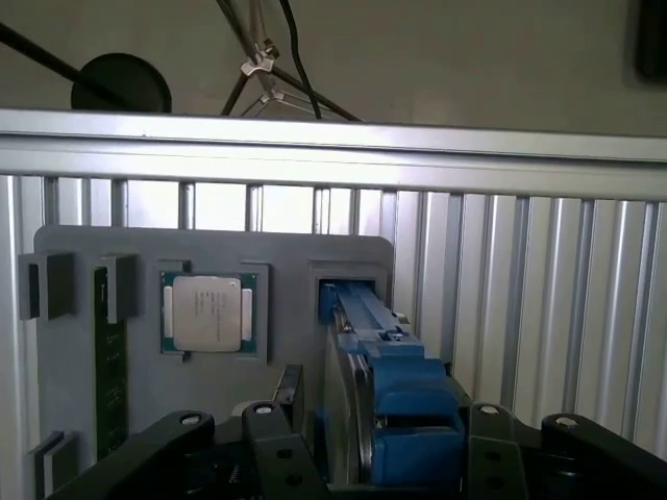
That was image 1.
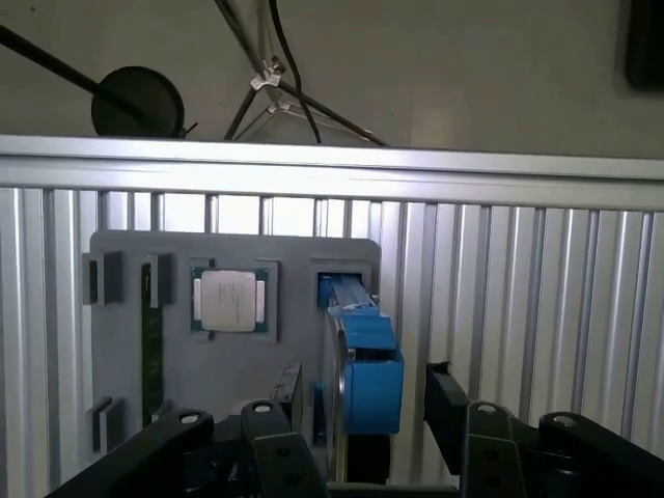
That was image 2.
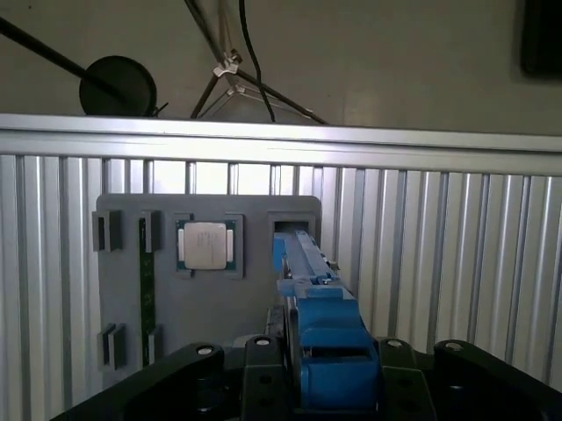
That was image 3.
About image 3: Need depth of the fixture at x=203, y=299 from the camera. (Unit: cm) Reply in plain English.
Looks like 32.2 centimetres.
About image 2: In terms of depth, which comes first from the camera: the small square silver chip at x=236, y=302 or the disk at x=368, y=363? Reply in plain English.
The disk is closer to the camera.
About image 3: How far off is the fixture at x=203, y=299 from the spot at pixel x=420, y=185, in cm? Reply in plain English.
They're about 23.3 centimetres apart.
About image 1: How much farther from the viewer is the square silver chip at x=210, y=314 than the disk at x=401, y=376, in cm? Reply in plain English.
Depth difference is 11.9 centimetres.
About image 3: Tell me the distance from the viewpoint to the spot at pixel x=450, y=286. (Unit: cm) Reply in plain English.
Depth: 33.9 centimetres.
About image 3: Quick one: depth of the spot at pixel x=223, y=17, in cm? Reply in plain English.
It's 113.0 centimetres away.
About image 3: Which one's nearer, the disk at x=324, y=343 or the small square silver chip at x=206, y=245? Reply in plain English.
That would be the disk.
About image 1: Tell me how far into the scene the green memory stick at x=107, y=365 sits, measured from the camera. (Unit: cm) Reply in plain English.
Close to 22.1 centimetres.
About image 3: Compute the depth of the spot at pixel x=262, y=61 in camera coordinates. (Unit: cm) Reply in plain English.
Its depth is about 113.1 centimetres.
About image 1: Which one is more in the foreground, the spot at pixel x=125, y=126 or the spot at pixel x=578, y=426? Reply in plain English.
The spot at pixel x=578, y=426, by the look of it.
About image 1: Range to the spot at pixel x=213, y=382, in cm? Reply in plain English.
Approximately 23.9 centimetres.
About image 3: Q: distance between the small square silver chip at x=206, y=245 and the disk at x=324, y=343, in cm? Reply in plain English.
My estimate is 21.8 centimetres.
